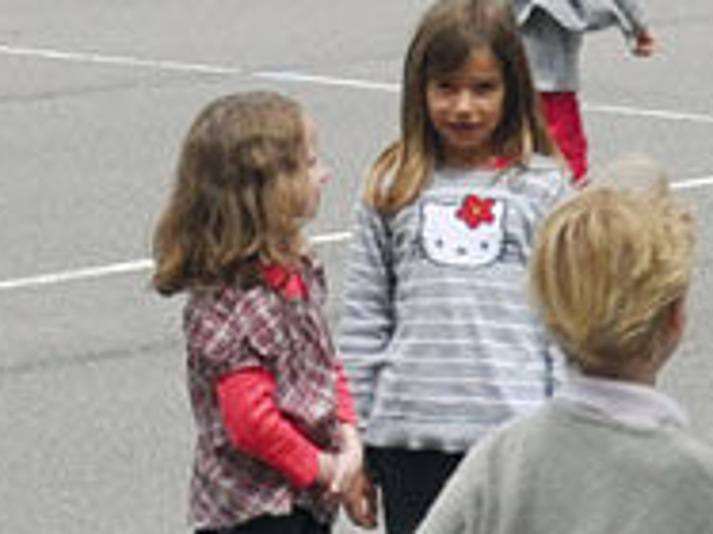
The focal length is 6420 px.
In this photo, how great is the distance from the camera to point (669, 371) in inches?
536

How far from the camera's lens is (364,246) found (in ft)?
27.9

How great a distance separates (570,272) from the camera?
671 cm

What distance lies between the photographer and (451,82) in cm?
845

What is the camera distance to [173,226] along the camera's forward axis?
835 centimetres

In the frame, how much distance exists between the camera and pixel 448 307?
8.36m
